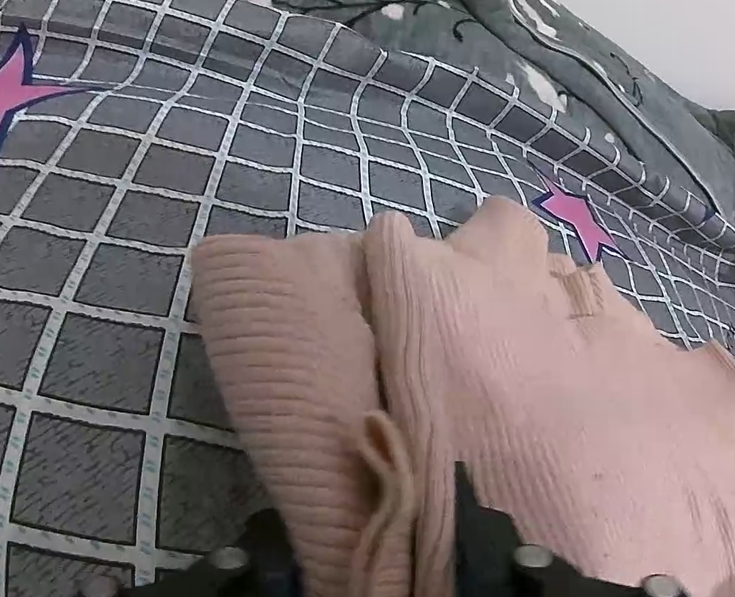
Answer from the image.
- the spot at (371, 62) z-depth: 30.5 centimeters
- the spot at (55, 347) distance from viewpoint: 11.4 centimeters
- camera depth of the spot at (502, 53): 35.3 centimeters
- nearer item, the spot at (453, 542) vs the spot at (613, 95): the spot at (453, 542)
- proximity winner the spot at (331, 374) vs the spot at (658, 208): the spot at (331, 374)
